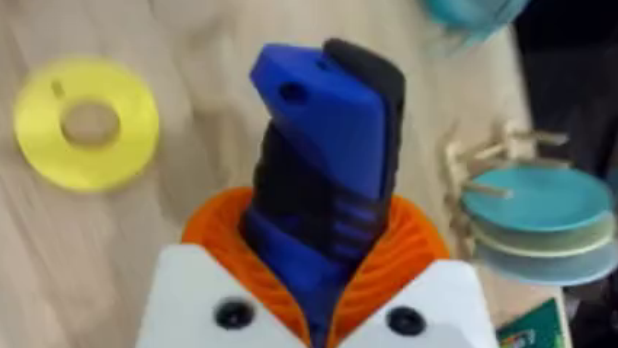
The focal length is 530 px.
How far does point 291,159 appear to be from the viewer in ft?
0.499

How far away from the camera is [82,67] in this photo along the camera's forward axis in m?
0.345

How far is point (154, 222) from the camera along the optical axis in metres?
0.392

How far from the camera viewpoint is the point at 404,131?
47.7cm

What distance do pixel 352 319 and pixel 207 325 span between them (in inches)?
1.36

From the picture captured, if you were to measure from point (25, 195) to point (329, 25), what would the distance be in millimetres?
260

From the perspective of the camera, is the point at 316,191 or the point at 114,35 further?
the point at 114,35

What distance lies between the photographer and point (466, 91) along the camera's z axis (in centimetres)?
50.2

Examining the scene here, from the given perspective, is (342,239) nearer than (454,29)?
Yes

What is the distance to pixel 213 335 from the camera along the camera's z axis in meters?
0.114

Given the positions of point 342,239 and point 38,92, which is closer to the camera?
point 342,239

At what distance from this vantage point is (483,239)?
45.1 cm

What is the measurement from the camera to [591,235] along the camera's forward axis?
0.416 m

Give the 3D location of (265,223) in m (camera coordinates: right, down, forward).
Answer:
(-0.013, 0.015, 0.159)

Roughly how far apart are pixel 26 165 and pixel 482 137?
0.393 meters

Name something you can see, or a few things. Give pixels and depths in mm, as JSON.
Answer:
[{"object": "screwdriver", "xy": [320, 188], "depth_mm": 152}]

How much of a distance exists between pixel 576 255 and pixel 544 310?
196 millimetres

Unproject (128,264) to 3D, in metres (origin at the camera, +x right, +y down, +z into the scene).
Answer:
(-0.132, 0.066, 0.388)
